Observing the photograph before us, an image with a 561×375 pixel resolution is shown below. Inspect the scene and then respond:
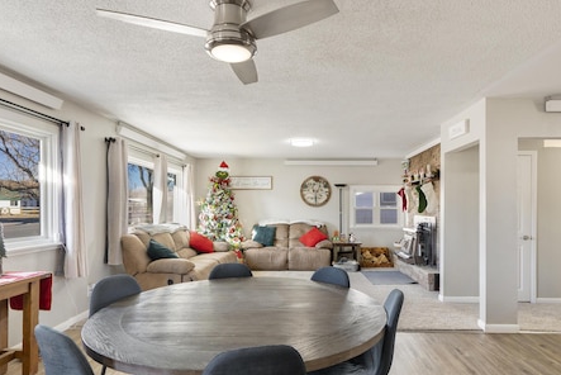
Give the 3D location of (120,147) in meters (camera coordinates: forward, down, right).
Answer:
(4.68, -0.48, -1.98)

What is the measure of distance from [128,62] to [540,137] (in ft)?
12.6

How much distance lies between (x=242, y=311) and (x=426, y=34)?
202 centimetres

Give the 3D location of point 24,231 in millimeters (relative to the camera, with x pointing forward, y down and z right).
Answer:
(3518, 422, -2390)

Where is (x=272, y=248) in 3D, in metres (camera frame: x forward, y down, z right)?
(7.33, 1.27, -0.14)

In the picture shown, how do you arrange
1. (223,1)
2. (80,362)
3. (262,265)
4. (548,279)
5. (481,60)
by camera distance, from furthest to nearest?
(262,265), (548,279), (481,60), (223,1), (80,362)

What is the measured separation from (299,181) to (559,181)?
4.85 meters

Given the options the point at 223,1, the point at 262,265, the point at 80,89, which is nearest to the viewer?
the point at 223,1

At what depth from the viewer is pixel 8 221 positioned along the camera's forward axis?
3366 mm

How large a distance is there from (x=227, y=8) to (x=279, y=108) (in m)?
2.19

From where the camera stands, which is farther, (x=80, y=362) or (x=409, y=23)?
(x=409, y=23)

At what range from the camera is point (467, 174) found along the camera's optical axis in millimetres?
4757

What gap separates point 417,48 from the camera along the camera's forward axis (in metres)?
2.53

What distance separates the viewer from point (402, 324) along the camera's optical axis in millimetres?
3761

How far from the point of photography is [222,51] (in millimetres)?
1894

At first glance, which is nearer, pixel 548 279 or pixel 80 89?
pixel 80 89

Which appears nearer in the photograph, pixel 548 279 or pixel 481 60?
pixel 481 60

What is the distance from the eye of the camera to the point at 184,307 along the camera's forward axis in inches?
75.9

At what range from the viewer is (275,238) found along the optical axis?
7.69 m

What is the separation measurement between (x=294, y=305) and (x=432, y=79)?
2.34 m

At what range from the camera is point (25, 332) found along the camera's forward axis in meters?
2.81

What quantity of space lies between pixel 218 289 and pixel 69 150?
2.45 metres

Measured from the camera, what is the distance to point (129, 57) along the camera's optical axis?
282 cm
